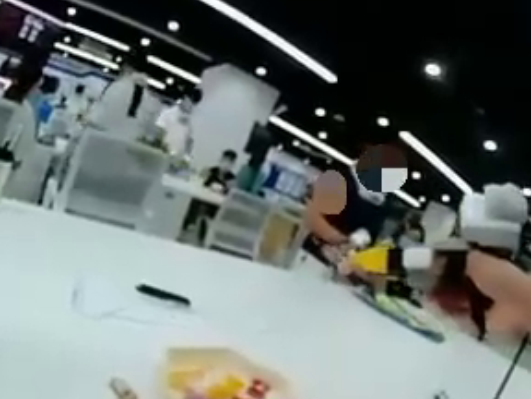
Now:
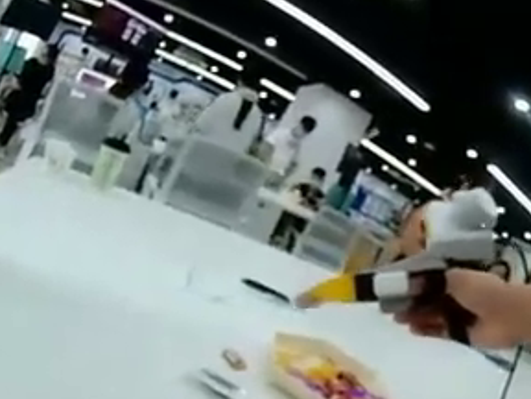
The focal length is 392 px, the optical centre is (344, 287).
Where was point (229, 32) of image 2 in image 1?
[132, 20]
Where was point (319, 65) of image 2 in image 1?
[224, 45]
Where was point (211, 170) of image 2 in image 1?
[109, 165]
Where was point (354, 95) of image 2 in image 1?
[260, 72]
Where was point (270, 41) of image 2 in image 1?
[172, 25]
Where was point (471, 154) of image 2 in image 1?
[382, 122]
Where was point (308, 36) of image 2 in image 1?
[212, 16]
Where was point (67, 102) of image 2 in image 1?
out of view
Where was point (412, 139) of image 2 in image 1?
[321, 112]
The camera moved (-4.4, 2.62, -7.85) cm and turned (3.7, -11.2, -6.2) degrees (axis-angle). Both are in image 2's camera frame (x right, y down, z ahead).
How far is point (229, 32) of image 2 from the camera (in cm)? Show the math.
In image 1: (132, 20)
Lens distortion: too large to triangulate
Depth by eye ≈ 465.2 cm
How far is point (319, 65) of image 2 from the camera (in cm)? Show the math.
In image 1: (224, 45)
Lens distortion: too large to triangulate
Depth by eye ≈ 512.6 cm
